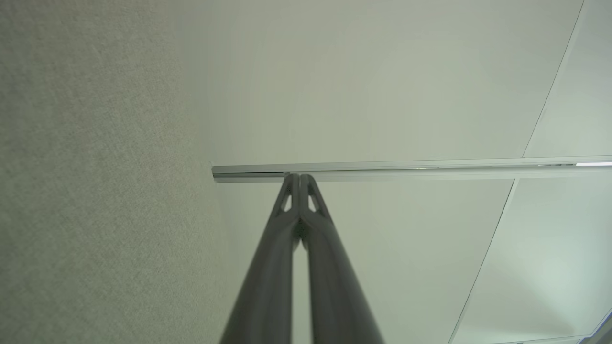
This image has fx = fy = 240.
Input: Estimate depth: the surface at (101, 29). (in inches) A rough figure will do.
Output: Approx. 7 in
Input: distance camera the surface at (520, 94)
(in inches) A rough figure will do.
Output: Approx. 23 in
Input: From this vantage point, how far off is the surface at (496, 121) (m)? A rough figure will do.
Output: Approx. 0.61 m
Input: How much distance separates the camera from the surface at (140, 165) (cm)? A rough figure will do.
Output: Approx. 22 cm
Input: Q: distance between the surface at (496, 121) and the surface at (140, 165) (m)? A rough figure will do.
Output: Approx. 0.77 m
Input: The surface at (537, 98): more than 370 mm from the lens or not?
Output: Yes
